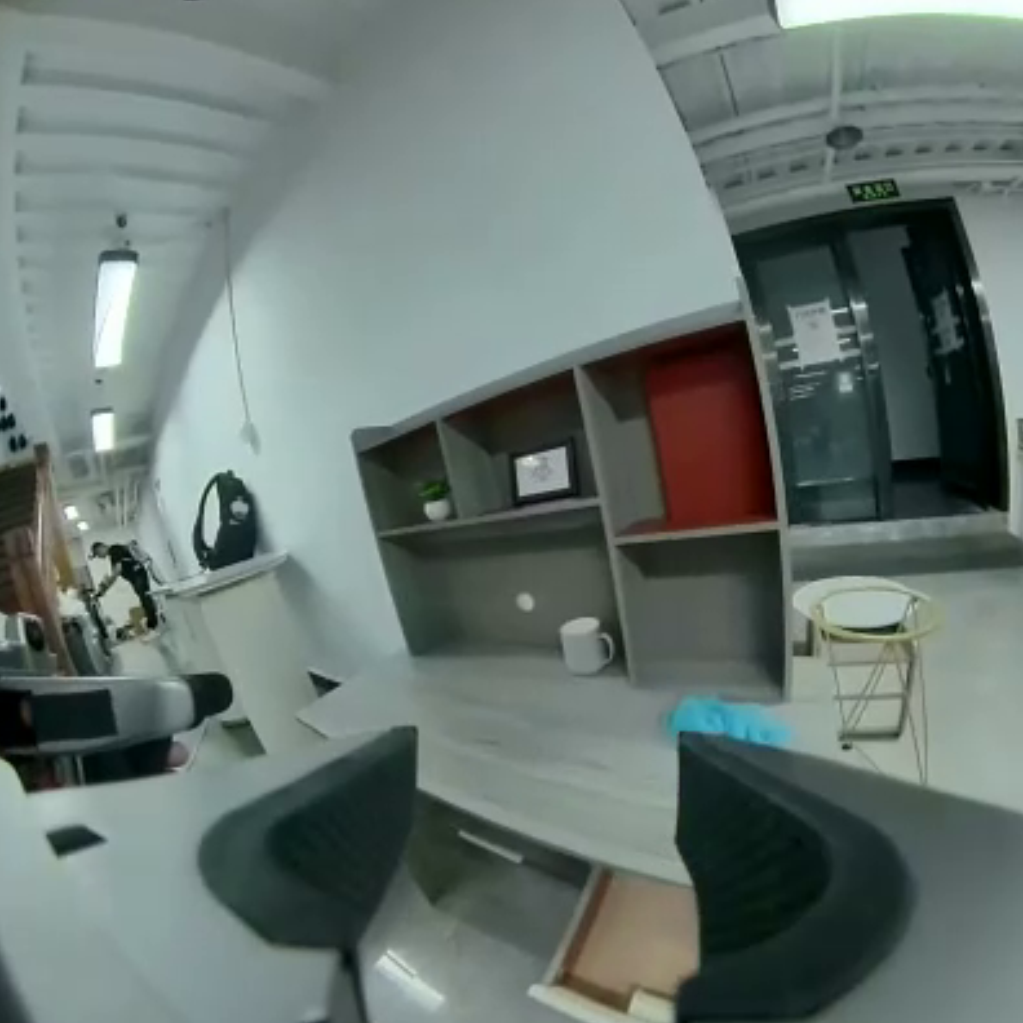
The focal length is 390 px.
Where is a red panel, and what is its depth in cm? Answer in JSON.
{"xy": [706, 437], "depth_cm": 58.1}
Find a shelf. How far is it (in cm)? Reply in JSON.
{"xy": [479, 564], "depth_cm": 96.2}
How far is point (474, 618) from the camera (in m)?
1.03
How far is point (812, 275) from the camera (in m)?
2.26
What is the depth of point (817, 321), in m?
2.36
